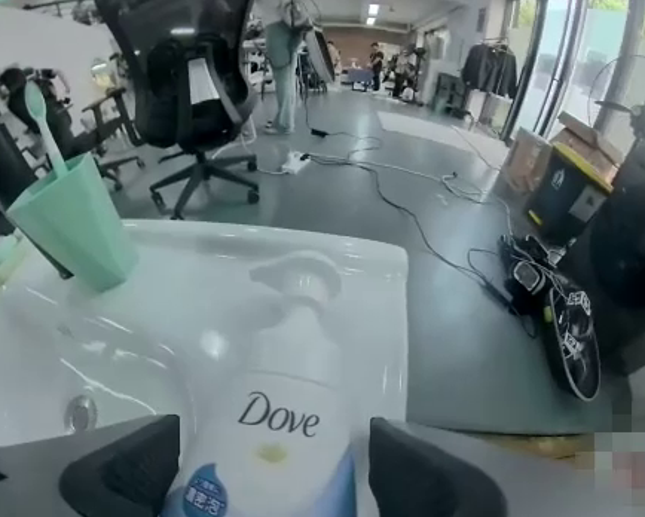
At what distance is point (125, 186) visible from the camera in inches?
53.63

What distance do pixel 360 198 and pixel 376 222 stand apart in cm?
21.4

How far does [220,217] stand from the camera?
105.7 centimetres

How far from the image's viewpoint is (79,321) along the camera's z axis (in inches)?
4.99

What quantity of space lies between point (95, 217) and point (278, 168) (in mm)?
1483

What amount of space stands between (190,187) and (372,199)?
37.53 inches

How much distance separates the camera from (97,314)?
131mm

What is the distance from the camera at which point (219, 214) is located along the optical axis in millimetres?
1076

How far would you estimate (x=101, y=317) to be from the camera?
130 millimetres

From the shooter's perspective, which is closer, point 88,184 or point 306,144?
point 88,184

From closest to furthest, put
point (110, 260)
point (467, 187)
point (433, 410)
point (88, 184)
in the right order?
point (88, 184) < point (110, 260) < point (433, 410) < point (467, 187)

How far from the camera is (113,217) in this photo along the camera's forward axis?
131mm

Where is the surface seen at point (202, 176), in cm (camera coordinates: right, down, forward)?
(-61.9, -47.6, 112.1)

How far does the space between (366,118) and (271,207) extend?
239.9 cm

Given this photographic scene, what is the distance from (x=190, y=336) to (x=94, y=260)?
108mm

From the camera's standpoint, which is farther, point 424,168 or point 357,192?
point 424,168

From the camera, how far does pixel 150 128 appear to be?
726 mm

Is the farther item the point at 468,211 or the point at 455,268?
the point at 468,211

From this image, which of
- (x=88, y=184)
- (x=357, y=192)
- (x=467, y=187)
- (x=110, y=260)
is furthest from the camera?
(x=467, y=187)

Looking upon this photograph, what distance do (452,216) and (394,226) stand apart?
0.46m

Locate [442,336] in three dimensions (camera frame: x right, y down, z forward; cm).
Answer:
(43.2, 25.3, 74.8)

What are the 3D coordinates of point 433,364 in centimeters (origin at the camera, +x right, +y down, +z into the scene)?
(37.4, 32.3, 66.9)

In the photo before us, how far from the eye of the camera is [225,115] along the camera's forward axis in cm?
82.8
